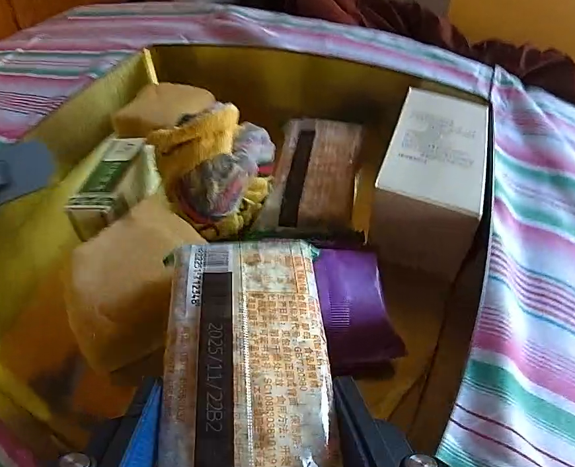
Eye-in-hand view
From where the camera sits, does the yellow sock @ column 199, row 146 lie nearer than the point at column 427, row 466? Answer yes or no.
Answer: No.
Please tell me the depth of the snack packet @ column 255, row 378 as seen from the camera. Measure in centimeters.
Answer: 10.6 centimeters.
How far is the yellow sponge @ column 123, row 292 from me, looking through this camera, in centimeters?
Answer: 15.9 centimeters.
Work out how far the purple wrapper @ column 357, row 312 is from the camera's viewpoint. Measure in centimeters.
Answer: 15.7 centimeters.
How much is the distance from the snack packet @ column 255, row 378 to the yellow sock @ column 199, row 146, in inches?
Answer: 4.9 inches.
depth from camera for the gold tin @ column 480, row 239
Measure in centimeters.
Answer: 16.7 centimeters.
